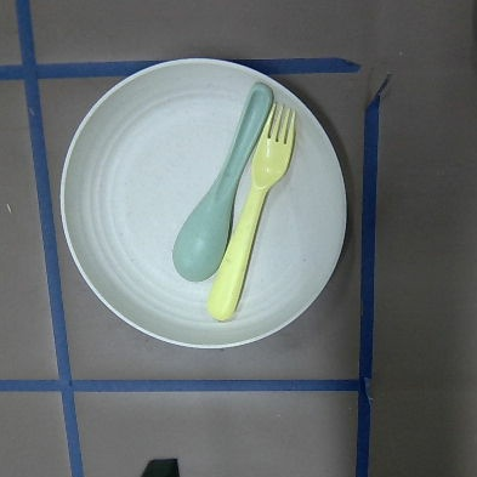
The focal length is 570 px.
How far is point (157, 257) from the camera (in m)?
0.433
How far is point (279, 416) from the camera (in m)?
0.466
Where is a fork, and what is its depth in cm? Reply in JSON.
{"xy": [278, 136], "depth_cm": 39.6}
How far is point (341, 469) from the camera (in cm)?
47.7
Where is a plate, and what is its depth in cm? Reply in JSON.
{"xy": [148, 151], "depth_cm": 41.2}
